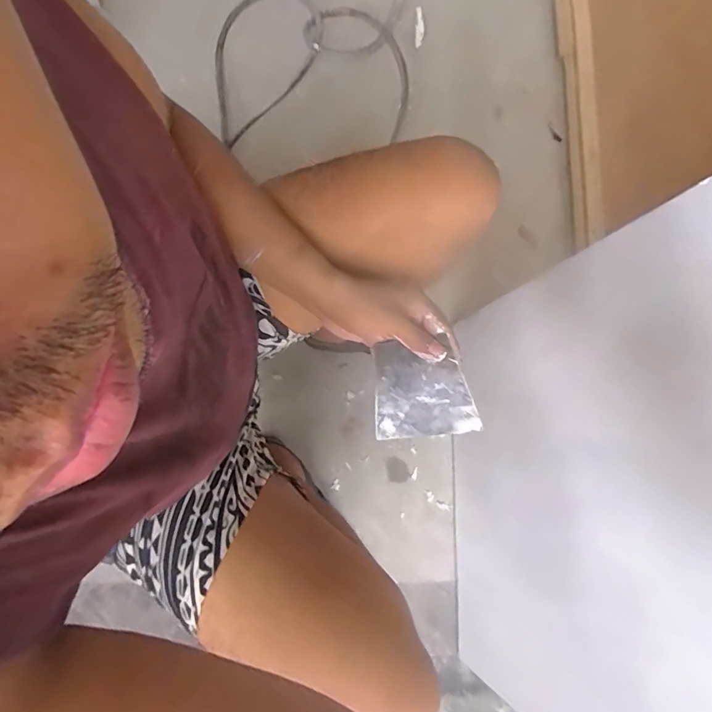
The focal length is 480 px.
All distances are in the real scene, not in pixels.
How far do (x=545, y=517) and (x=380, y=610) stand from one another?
0.901ft

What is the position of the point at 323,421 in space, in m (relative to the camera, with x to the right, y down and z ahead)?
(-0.063, 0.126, 0.926)

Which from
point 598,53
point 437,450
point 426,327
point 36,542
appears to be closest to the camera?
point 36,542

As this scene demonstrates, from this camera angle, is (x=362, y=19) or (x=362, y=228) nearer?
(x=362, y=228)

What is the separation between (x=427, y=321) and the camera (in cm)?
46.1

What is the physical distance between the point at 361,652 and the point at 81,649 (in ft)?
1.04

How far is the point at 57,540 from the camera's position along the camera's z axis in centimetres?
19.9

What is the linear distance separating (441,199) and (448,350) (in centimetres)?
14.7

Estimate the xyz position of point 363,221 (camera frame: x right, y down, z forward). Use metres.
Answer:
(0.007, -0.137, 0.489)

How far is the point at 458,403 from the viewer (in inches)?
18.40

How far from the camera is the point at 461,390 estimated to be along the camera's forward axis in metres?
0.46

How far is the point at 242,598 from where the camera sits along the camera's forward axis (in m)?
0.46

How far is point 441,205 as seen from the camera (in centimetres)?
46.7

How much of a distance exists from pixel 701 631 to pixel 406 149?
0.51 metres

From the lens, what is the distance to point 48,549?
0.636ft

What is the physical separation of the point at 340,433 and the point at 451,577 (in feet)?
1.07

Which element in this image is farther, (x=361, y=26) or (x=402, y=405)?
(x=361, y=26)

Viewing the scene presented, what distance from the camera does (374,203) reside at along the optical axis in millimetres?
481

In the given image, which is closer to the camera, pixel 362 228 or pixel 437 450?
pixel 362 228

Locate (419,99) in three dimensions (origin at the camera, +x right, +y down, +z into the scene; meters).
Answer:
(0.145, -0.586, 1.096)

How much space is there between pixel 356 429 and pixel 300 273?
1.698 feet

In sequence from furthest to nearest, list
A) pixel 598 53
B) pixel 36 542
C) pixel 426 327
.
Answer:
pixel 598 53 > pixel 426 327 > pixel 36 542

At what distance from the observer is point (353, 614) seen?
1.571 feet
